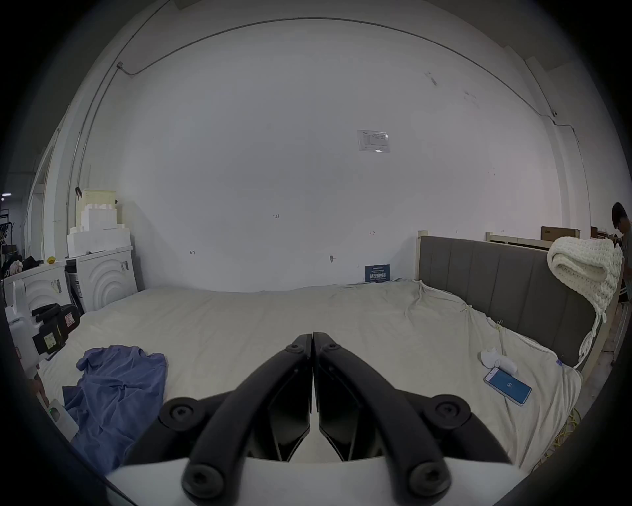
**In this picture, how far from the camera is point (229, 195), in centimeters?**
112.0 cm

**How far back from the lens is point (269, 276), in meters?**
1.199 m

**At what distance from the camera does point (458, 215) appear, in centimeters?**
119.6 cm

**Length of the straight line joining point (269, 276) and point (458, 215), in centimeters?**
150.5 cm

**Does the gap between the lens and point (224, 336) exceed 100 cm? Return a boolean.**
false

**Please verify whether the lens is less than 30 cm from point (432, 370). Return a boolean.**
false

